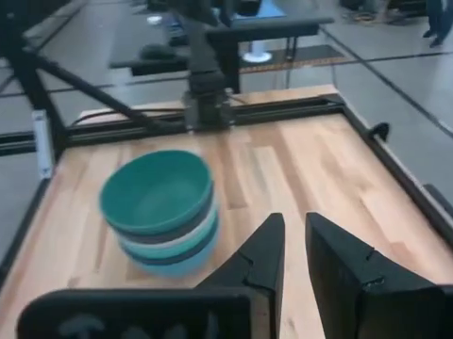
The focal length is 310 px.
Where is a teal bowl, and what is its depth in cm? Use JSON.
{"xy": [155, 193], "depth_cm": 46.5}
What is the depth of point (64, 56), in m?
3.560
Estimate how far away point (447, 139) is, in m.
2.329
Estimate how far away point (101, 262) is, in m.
0.503
